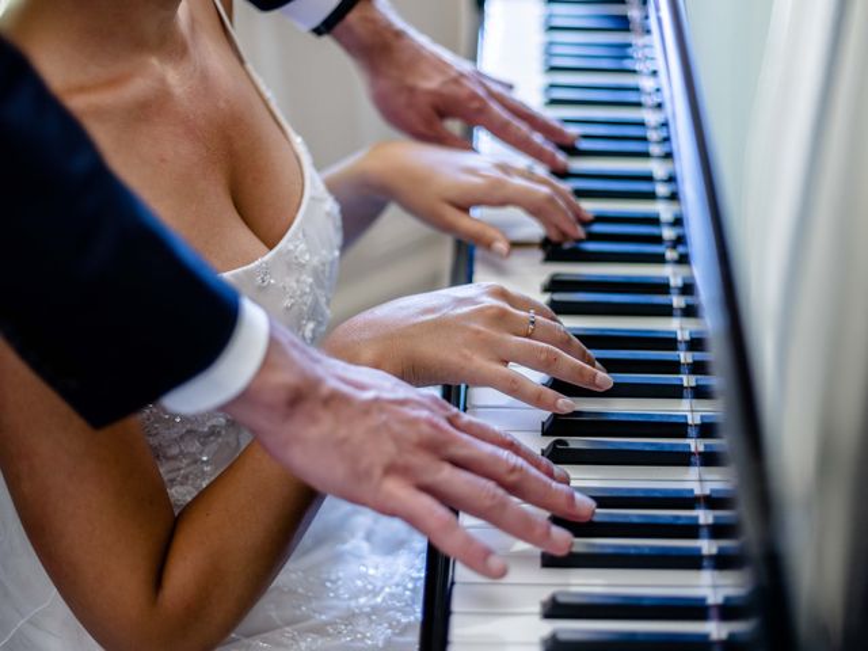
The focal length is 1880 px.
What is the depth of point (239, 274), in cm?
110.1
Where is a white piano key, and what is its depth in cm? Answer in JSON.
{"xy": [547, 627], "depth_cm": 94.5}
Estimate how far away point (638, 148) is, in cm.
136.8
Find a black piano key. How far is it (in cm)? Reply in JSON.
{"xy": [639, 606], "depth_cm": 93.8}
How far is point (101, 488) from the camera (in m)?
0.977
